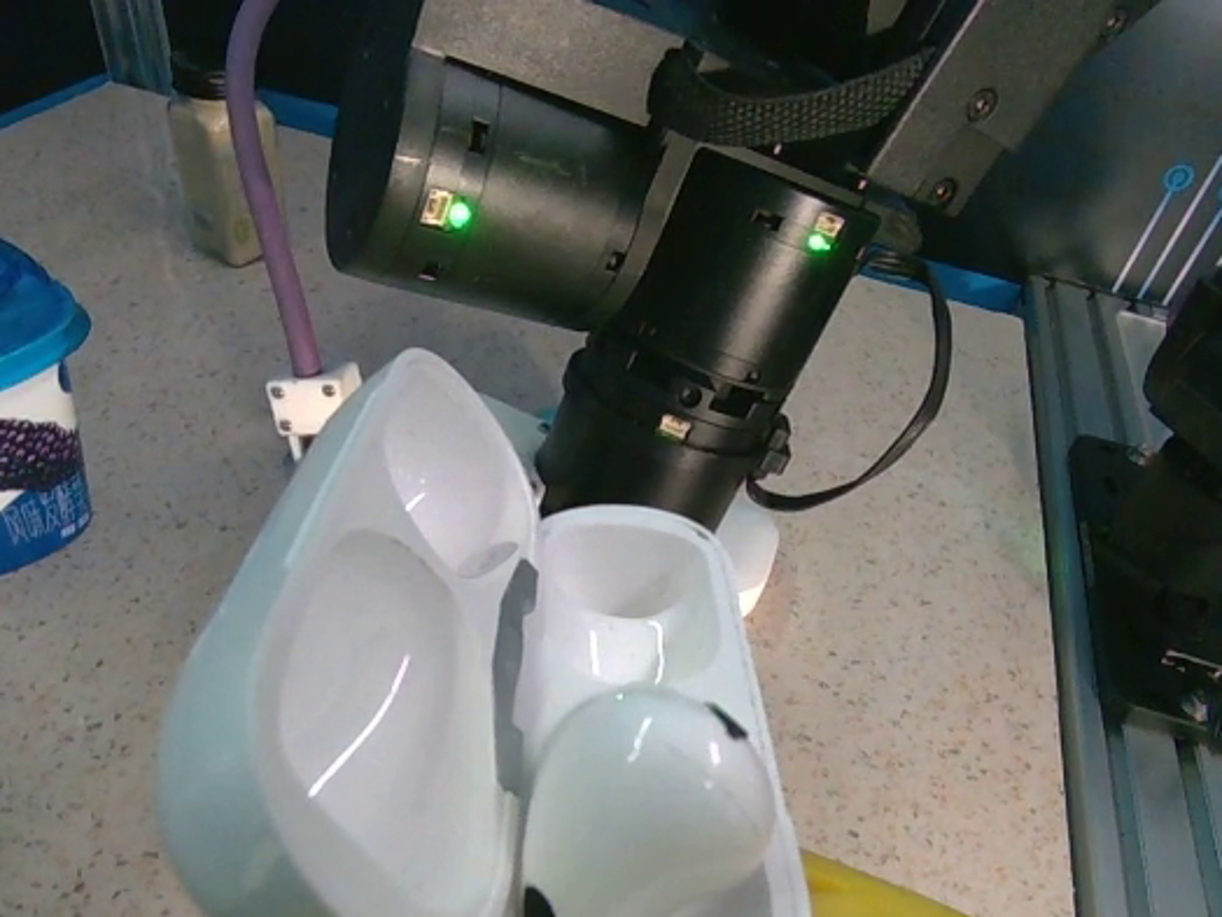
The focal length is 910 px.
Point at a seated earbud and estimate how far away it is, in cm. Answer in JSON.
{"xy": [649, 803], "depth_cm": 6.0}
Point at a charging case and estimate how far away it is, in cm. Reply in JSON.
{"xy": [406, 631], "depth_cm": 6.3}
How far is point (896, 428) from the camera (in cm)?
50.5
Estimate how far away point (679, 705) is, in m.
0.062
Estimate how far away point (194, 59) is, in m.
0.474
